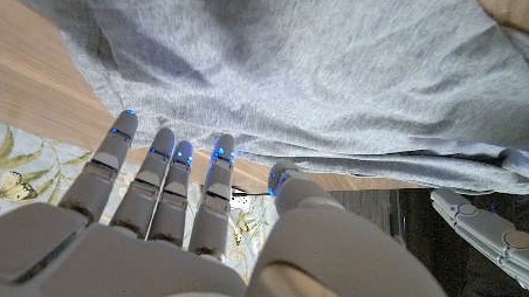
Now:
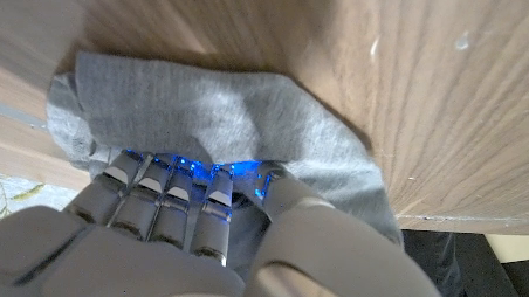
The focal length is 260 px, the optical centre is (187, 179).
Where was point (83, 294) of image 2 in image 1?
moved
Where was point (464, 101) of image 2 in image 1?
out of view
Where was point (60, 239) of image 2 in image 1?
on the gripper
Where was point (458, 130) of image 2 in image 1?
out of view
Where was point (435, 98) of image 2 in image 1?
out of view
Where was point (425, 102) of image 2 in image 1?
out of view
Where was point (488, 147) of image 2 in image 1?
out of view
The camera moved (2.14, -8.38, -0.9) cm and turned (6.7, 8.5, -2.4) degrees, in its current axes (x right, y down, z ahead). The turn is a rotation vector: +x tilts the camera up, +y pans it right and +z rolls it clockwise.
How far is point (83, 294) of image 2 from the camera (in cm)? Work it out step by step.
Match in image 1: it moved, so can't triangulate
Estimated depth ≈ 5.8 cm
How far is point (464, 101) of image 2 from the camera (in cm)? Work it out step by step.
Match in image 1: out of view, so can't triangulate
Estimated depth ≈ 12.7 cm
